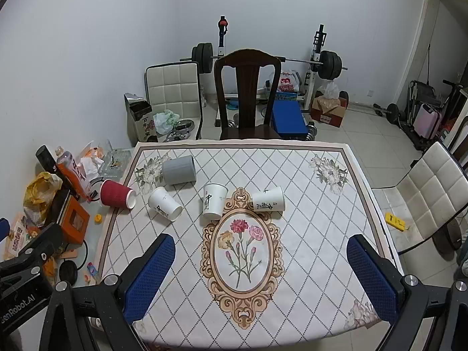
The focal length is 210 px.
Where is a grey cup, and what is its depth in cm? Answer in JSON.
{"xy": [179, 170], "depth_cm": 59.6}
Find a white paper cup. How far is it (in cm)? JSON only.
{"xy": [160, 200], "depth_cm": 52.5}
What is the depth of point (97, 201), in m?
0.563
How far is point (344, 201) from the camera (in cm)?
64.3
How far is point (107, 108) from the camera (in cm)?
81.3
